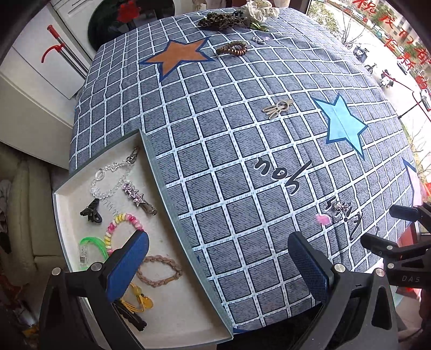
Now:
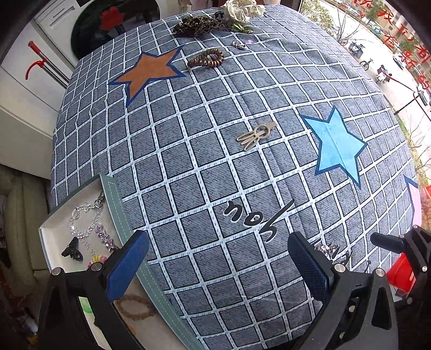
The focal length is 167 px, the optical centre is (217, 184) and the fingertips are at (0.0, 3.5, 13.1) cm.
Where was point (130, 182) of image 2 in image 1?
[165, 141]
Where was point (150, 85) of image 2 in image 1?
[182, 65]
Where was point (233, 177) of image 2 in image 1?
[261, 138]
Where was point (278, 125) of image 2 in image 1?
[294, 103]
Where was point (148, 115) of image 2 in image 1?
[183, 88]
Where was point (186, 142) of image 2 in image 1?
[220, 109]
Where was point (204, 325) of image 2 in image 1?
[232, 286]
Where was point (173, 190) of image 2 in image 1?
[209, 147]
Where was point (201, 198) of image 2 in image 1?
[234, 154]
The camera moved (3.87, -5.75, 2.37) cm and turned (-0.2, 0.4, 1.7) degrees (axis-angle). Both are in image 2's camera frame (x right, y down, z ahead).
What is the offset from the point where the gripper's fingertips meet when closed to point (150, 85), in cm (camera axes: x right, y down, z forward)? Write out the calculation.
In image 1: (182, 65)
Lens distortion: too large to triangulate
Depth by eye ≈ 23.0 cm
Right of the camera ≈ -11.4 cm
Down from the camera ≈ -16.8 cm
Offset = (right, down, depth) - fingertips = (-11.4, -16.8, 23.0) - (0.0, 3.5, 13.1) = (-11.4, -20.3, 9.9) cm
If I closed now, would that point be between the fingertips? no
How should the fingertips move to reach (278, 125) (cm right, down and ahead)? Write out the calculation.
In image 1: (294, 103)
Lens distortion: too large to triangulate
Depth by eye ≈ 20.6 cm
Right of the camera ≈ 8.2 cm
Down from the camera ≈ -8.0 cm
Offset = (right, down, depth) - fingertips = (8.2, -8.0, 20.6) - (0.0, 3.5, 13.1) = (8.2, -11.5, 7.5) cm
If I closed now, would that point be between the fingertips? no
